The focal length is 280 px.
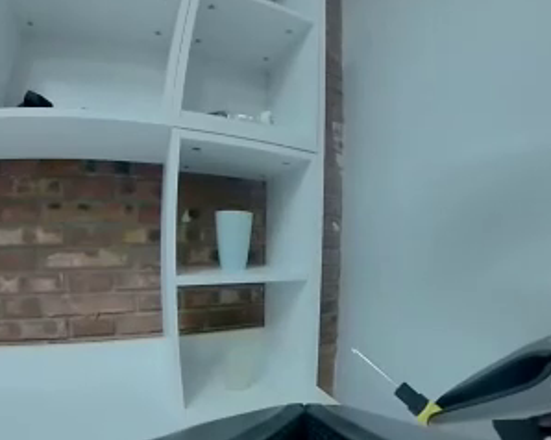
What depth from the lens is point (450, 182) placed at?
654 millimetres

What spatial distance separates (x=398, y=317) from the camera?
746 mm

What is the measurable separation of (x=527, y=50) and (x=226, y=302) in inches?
41.23

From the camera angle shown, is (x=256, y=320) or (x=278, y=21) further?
(x=256, y=320)

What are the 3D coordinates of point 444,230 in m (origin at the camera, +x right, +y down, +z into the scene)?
(0.439, 0.014, 0.653)

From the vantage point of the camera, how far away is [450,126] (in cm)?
66.5

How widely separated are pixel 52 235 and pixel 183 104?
46.4cm

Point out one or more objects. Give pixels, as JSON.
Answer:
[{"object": "brick wall", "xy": [36, 259]}]

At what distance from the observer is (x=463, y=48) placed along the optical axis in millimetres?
635

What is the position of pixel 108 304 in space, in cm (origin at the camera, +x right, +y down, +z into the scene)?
(-44.2, 20.3, 66.2)

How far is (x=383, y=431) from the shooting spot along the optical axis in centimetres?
6.6

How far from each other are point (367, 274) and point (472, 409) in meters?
0.790

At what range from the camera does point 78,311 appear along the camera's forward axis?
0.626 meters

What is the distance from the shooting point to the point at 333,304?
975mm

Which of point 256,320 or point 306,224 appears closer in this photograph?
point 306,224

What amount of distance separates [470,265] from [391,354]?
1.236ft

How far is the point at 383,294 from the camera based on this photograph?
80.7 centimetres

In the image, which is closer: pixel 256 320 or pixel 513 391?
pixel 513 391
